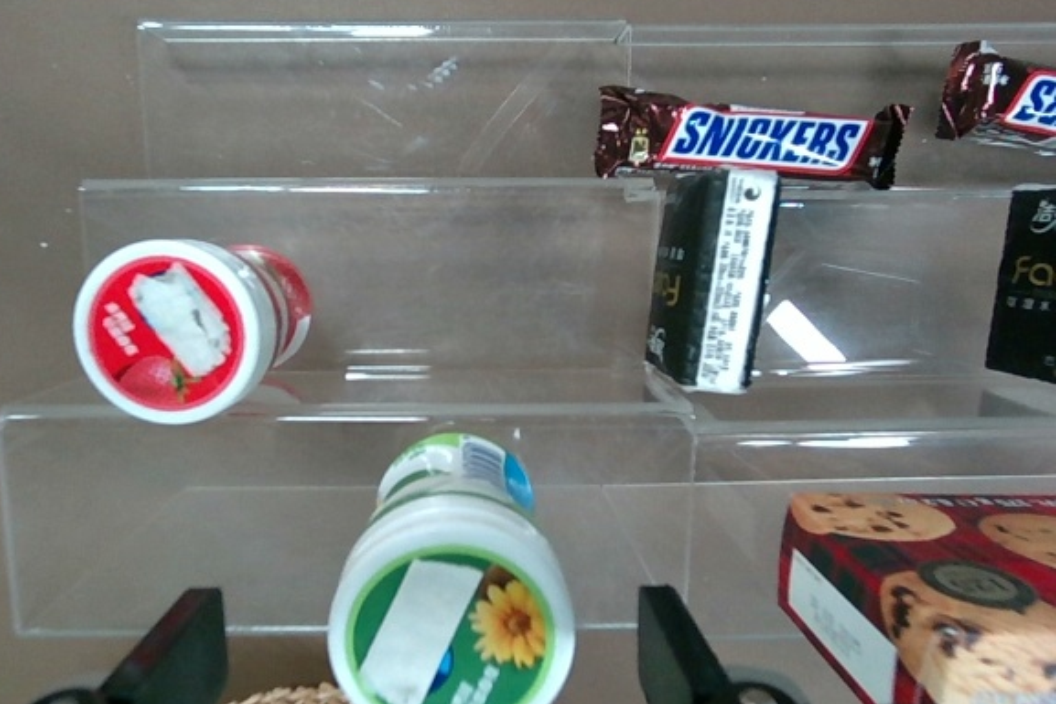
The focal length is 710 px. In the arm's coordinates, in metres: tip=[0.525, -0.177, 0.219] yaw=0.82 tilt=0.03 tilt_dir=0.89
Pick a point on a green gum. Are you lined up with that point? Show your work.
Green gum: pixel (454, 600)
Where the gripper would land: (434, 595)
Error right in the picture ≈ 0.004 m
Error up in the picture ≈ 0.000 m
Picture right, in the arm's axes = (cos(yaw), sin(yaw)) = (cos(0.82), sin(0.82)) = (0.682, 0.731)
Picture up, in the arm's axes = (-sin(yaw), cos(yaw)) = (-0.731, 0.682)
Move = error right × picture right + error up × picture up = 0.004 × (0.682, 0.731) + 0.000 × (-0.731, 0.682) = (0.003, 0.003) m
New position = tip + move = (0.525, -0.177) + (0.003, 0.003) = (0.528, -0.174) m
Length of the move = √(0.003² + 0.003²) = 0.004 m
Lined up (within 0.02 m)? 0.004 < 0.02, so yes
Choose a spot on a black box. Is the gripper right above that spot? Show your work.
Black box: pixel (709, 280)
Where the gripper would land: (434, 595)
Error right in the picture ≈ 0.090 m
Error up in the picture ≈ 0.065 m
Picture right, in the arm's axes = (cos(yaw), sin(yaw)) = (cos(0.82), sin(0.82)) = (0.682, 0.731)
Picture up, in the arm's axes = (-sin(yaw), cos(yaw)) = (-0.731, 0.682)
Move = error right × picture right + error up × picture up = 0.090 × (0.682, 0.731) + 0.065 × (-0.731, 0.682) = (0.014, 0.110) m
New position = tip + move = (0.525, -0.177) + (0.014, 0.110) = (0.539, -0.067) m
Length of the move = √(0.014² + 0.110²) = 0.111 m
Lined up (within 0.02 m)? 0.111 ≥ 0.02, so no
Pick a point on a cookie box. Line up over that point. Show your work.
Cookie box: pixel (928, 600)
Where the gripper would land: (434, 595)
Error right in the picture ≈ 0.119 m
Error up in the picture ≈ -0.012 m
Picture right, in the arm's axes = (cos(yaw), sin(yaw)) = (cos(0.82), sin(0.82)) = (0.682, 0.731)
Picture up, in the arm's axes = (-sin(yaw), cos(yaw)) = (-0.731, 0.682)
Move = error right × picture right + error up × picture up = 0.119 × (0.682, 0.731) + (-0.012) × (-0.731, 0.682) = (0.090, 0.079) m
New position = tip + move = (0.525, -0.177) + (0.090, 0.079) = (0.615, -0.098) m
Length of the move = √(0.090² + 0.079²) = 0.120 m
Lined up to begin with (within 0.02 m)? 0.120 ≥ 0.02, so no
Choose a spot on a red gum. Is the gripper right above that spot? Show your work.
Red gum: pixel (180, 331)
Where the gripper would land: (434, 595)
Error right in the picture ≈ -0.075 m
Error up in the picture ≈ 0.055 m
Picture right, in the arm's axes = (cos(yaw), sin(yaw)) = (cos(0.82), sin(0.82)) = (0.682, 0.731)
Picture up, in the arm's axes = (-sin(yaw), cos(yaw)) = (-0.731, 0.682)
Move = error right × picture right + error up × picture up = -0.075 × (0.682, 0.731) + 0.055 × (-0.731, 0.682) = (-0.091, -0.017) m
New position = tip + move = (0.525, -0.177) + (-0.091, -0.017) = (0.434, -0.194) m
Length of the move = √((-0.091)² + (-0.017)²) = 0.093 m
Lined up (within 0.02 m)? 0.093 ≥ 0.02, so no
